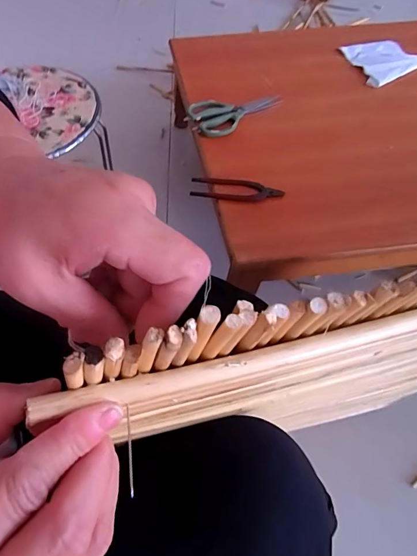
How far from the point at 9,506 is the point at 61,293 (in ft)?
0.24

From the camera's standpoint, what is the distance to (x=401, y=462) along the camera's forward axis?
693mm

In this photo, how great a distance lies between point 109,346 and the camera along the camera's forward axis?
139 mm

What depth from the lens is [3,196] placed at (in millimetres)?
141

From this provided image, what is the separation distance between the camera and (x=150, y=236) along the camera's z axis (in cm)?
14.1

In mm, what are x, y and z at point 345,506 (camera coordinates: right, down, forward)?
(194, 337, 658)

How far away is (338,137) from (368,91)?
19.2cm

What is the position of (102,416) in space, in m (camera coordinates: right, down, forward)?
(-0.043, 0.052, 0.150)

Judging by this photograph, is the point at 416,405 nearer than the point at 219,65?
Yes

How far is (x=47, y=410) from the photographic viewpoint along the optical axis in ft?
0.48

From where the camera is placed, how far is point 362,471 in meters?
0.68

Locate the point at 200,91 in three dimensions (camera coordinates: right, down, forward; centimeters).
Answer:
(-2.7, -42.3, 82.8)

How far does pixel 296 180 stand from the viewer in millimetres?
677

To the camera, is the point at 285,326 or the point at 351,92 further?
the point at 351,92

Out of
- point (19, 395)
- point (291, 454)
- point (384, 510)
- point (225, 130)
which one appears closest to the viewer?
point (19, 395)

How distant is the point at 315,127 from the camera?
2.522 ft

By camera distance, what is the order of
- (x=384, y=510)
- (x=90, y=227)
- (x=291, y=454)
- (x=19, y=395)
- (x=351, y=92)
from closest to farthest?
(x=90, y=227), (x=19, y=395), (x=291, y=454), (x=384, y=510), (x=351, y=92)

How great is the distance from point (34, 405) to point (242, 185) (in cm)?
57.0

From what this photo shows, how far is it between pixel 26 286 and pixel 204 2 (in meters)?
2.08

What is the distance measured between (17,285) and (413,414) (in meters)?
0.75

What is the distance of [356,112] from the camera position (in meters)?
0.80

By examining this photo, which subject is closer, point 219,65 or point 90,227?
point 90,227
